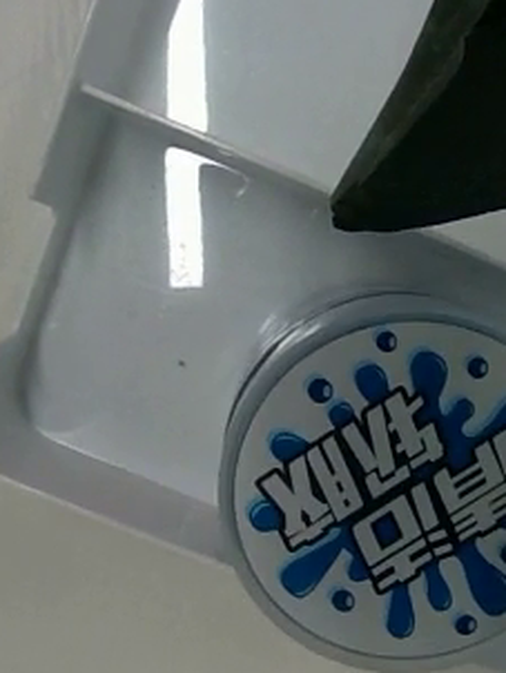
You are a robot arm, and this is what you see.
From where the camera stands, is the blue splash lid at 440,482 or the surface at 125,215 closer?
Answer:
blue splash lid at 440,482
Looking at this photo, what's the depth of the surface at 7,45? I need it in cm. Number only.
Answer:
21.3
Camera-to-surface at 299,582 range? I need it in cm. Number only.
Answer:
14.6
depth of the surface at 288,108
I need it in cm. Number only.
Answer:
20.7
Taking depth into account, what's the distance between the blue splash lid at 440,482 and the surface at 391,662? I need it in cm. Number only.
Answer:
3.3
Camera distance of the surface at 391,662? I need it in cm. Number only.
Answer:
14.7
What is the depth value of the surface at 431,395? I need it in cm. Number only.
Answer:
14.2
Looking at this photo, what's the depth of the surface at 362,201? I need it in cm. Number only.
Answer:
13.7
